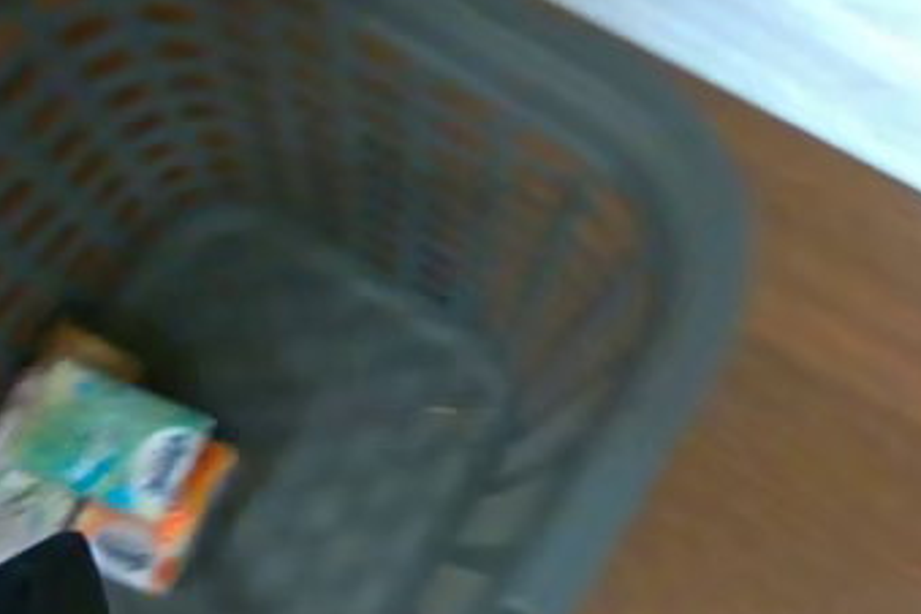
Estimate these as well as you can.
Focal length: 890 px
Query: Sideways adjustment for the grey bin at (93, 85)?
1. right 19.4 cm
2. left 19.4 cm
Result: 2
Query: Project the fingertip-to-grey bin at (93, 85) vector onto the approach axis: how long is it?
1. 9.9 cm
2. 17.2 cm
3. 30.0 cm
Result: 3
